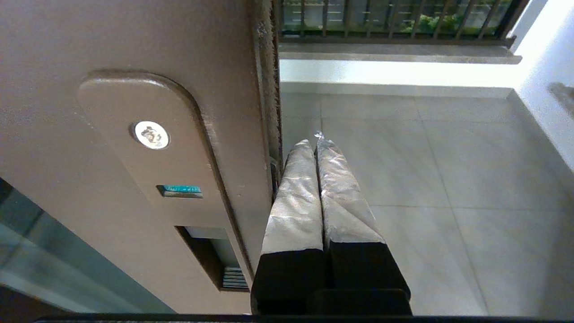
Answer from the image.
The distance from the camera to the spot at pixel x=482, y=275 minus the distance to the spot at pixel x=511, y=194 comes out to -0.2 metres.
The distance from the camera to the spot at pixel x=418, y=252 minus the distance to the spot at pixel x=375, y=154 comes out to -0.3 metres.
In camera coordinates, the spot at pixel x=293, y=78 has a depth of 1.8 metres.
